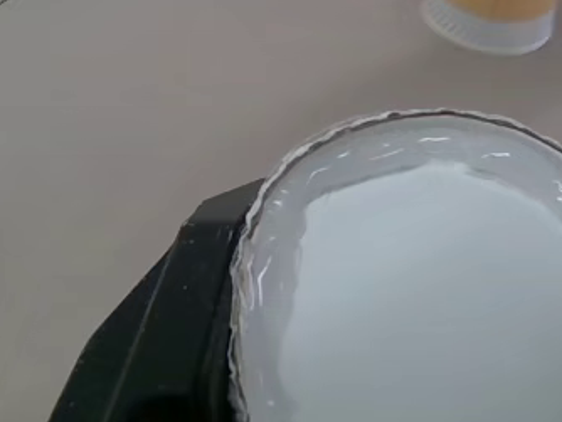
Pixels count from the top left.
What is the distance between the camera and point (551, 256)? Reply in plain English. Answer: The distance from the camera to point (551, 256) is 70 mm.
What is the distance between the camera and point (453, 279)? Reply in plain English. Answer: The distance from the camera to point (453, 279) is 70 mm.
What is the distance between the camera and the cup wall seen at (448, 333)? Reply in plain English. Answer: The distance from the camera to the cup wall seen at (448, 333) is 66 mm.
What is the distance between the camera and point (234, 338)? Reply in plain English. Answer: The distance from the camera to point (234, 338) is 65 mm.
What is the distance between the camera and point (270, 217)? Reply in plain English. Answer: The distance from the camera to point (270, 217) is 74 mm.
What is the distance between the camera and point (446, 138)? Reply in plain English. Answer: The distance from the camera to point (446, 138) is 80 mm.
